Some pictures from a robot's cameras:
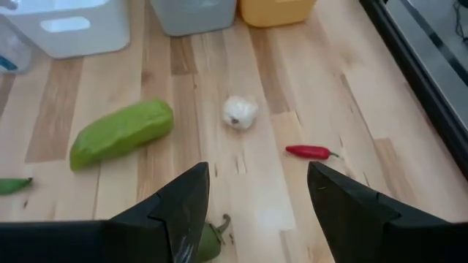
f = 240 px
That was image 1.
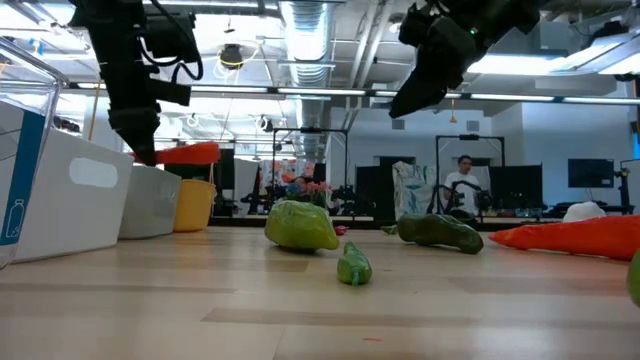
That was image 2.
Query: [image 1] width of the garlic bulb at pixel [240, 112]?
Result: 0.042 m.
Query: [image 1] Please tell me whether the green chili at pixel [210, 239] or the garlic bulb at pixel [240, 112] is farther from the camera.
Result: The garlic bulb.
